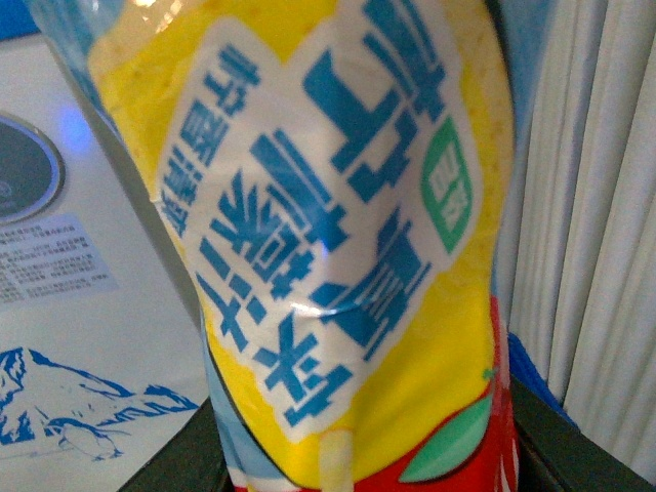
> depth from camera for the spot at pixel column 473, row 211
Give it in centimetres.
Roughly 6.2 centimetres.
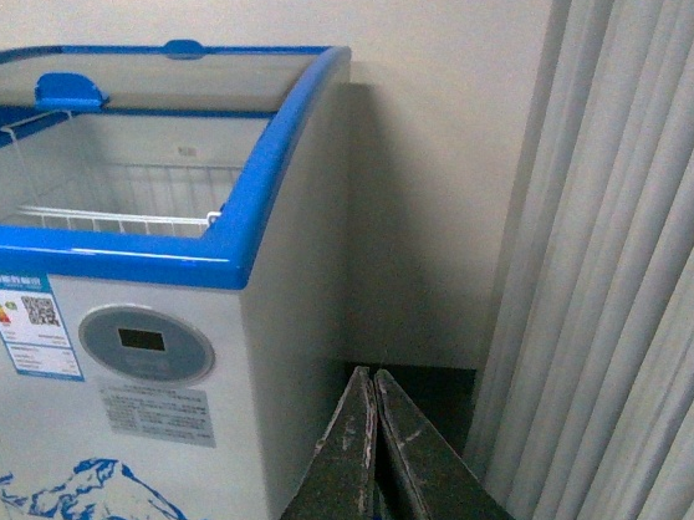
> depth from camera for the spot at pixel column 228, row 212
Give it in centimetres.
Roughly 37.8 centimetres.
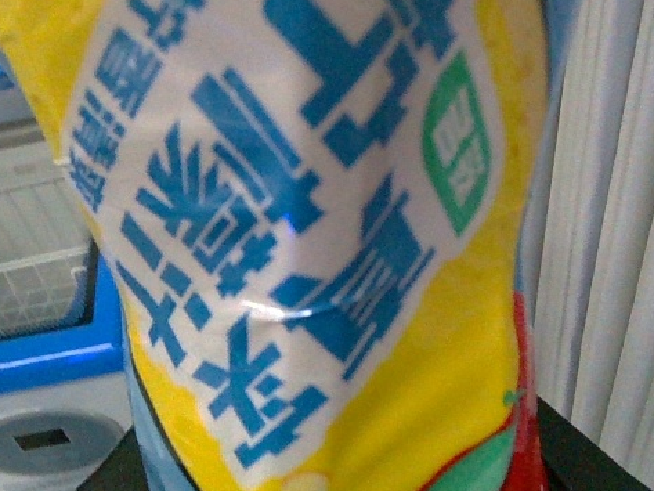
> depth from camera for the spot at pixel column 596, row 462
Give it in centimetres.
Roughly 7.2 centimetres.
